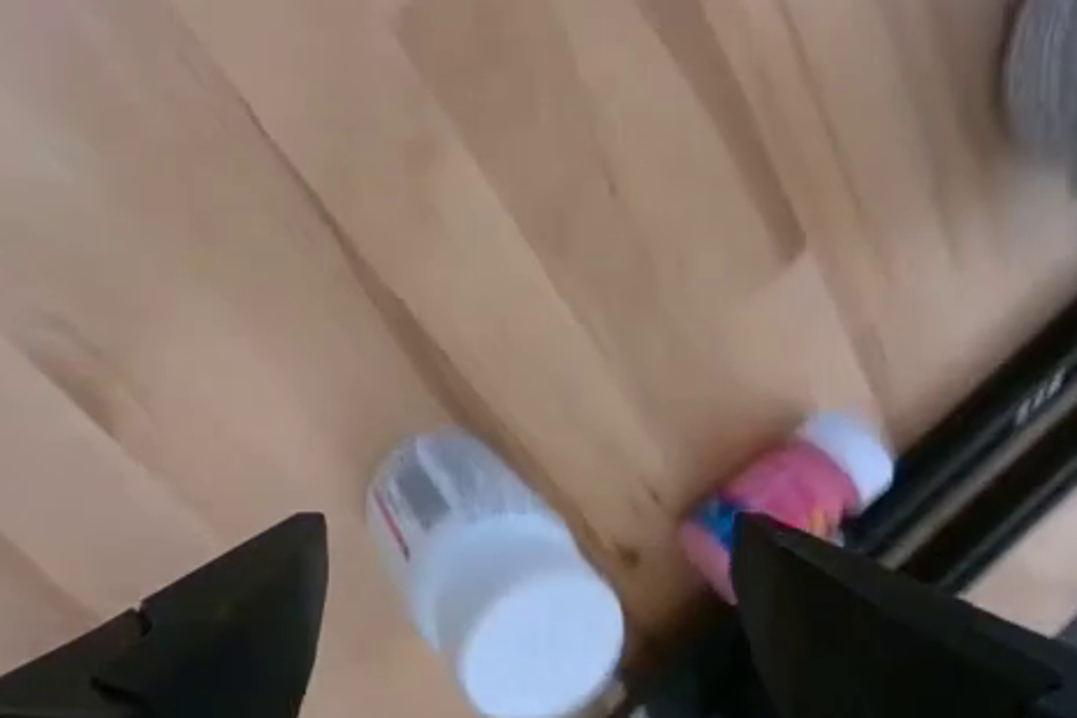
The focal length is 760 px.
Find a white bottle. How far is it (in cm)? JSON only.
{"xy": [515, 607], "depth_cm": 17.6}
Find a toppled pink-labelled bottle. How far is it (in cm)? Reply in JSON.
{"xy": [821, 475], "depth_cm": 28.1}
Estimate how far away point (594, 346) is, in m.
0.267
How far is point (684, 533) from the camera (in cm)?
29.4
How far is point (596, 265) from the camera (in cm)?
25.8
